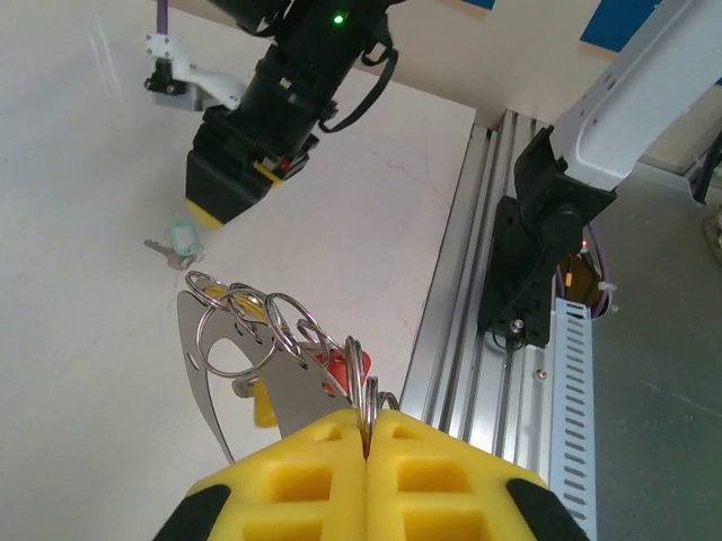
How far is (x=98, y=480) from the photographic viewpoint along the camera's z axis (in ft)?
1.001

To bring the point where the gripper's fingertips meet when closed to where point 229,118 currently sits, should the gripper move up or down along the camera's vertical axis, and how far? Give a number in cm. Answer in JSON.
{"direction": "up", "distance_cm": 14.0}

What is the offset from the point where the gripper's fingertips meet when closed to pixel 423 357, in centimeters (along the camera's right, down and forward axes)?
(5.6, 4.6, 31.7)

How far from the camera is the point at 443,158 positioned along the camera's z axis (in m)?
0.588

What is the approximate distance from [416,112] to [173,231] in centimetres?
38.6

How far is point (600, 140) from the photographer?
13.03 inches

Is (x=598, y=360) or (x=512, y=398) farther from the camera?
(x=598, y=360)

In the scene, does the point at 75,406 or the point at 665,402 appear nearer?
the point at 75,406

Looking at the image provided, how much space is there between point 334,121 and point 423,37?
7.85 inches

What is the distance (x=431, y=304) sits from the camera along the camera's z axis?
44.8 cm

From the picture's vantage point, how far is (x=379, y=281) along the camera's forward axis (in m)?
0.450

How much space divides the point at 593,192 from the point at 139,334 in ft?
1.297

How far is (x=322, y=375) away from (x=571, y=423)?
363 millimetres

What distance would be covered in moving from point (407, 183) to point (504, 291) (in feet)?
0.594

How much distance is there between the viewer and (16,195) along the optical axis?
433 mm

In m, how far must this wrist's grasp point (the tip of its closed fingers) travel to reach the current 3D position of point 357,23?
0.258

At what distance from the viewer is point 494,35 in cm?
61.9

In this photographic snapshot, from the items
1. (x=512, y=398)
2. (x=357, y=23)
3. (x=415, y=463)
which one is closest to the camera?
(x=415, y=463)

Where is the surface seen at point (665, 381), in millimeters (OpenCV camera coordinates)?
(303, 112, 438)

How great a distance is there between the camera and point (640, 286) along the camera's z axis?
51.0cm

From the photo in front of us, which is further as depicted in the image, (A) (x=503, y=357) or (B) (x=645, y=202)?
(B) (x=645, y=202)

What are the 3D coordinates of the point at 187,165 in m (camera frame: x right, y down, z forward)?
(-0.126, -0.076, 0.320)

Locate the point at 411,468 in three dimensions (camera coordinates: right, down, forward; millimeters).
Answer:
(8, 32, 72)

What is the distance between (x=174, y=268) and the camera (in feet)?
1.364

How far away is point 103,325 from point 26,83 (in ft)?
1.204

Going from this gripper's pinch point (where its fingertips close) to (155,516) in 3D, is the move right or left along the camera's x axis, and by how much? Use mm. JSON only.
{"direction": "left", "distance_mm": 142}

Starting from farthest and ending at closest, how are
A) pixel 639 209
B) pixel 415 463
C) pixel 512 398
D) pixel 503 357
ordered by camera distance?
pixel 639 209 > pixel 503 357 > pixel 512 398 > pixel 415 463
